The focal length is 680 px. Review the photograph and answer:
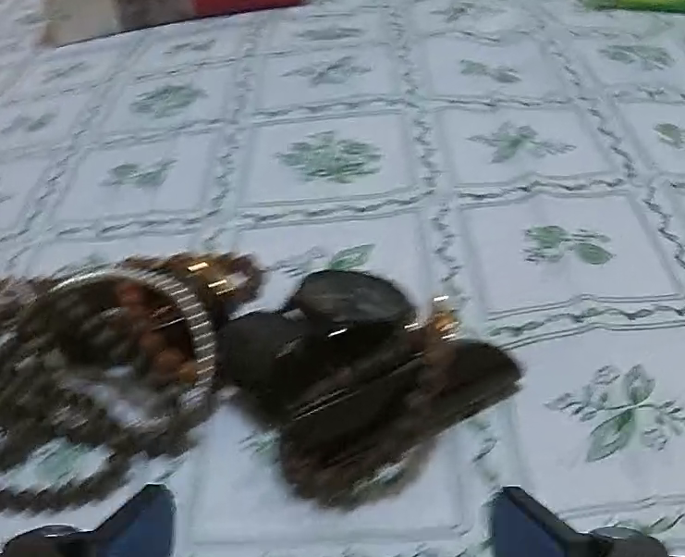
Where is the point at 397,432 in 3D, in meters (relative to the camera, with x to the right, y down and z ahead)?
(0.016, 0.045, 0.200)

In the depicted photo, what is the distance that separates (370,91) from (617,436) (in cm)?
25.5

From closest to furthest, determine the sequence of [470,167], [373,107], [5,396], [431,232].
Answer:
[5,396], [431,232], [470,167], [373,107]

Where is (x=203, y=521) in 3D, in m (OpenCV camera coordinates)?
(-0.042, 0.073, 0.196)

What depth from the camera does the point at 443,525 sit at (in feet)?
0.618

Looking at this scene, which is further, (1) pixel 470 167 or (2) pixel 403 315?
(1) pixel 470 167

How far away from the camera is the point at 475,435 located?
21.1cm

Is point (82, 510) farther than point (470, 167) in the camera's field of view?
No

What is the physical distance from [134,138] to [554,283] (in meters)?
0.251

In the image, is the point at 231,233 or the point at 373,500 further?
the point at 231,233

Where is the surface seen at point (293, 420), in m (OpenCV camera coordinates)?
(-0.015, 0.043, 0.209)

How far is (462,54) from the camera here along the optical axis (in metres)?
0.424

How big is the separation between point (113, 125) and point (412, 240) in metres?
0.217

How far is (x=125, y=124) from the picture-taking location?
0.399 meters

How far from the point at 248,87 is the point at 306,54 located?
5.0 centimetres

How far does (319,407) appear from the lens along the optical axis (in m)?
0.209

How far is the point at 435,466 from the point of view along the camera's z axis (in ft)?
0.671

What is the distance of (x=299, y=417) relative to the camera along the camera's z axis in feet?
0.685

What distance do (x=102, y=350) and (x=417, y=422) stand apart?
0.111 metres

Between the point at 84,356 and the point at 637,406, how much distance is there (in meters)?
0.194

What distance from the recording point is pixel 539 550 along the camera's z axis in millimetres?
104

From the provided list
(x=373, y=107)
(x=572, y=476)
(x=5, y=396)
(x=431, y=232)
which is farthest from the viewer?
(x=373, y=107)

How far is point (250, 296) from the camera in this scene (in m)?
0.275
